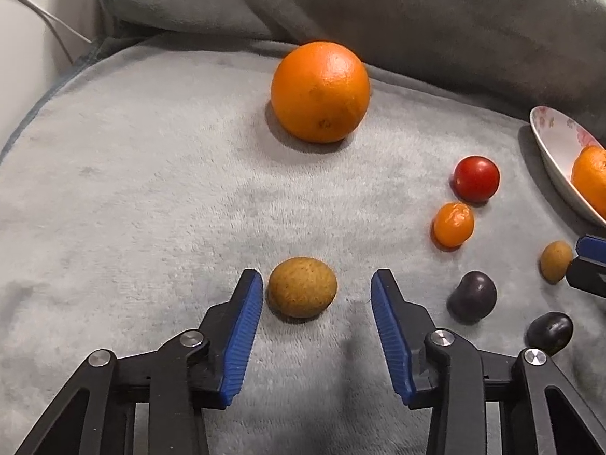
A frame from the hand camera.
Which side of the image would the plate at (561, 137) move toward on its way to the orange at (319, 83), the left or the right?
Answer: left
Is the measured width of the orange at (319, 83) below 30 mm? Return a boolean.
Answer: false
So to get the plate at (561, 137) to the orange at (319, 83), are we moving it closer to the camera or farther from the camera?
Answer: closer
